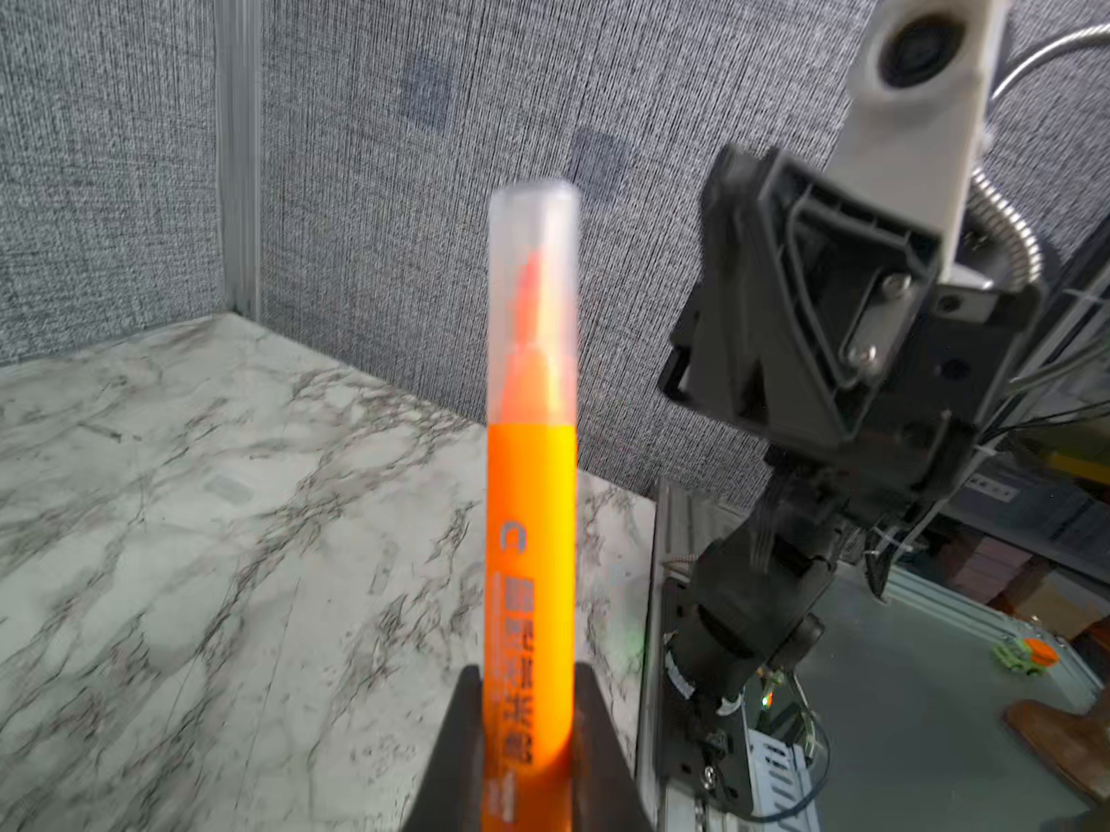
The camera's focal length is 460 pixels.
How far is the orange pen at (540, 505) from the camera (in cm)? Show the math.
Physical size: about 1.4 cm
Opposite edges: (486, 505), (577, 506)
Apparent size = sqrt((577 - 486)^2 + (506 - 505)^2) = 91 px
Depth = focal length * physical size / apparent size = 460 * 1.4 / 91 = 7.1 cm
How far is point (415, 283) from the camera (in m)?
0.691
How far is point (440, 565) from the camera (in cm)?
43.3
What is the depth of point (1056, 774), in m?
0.442
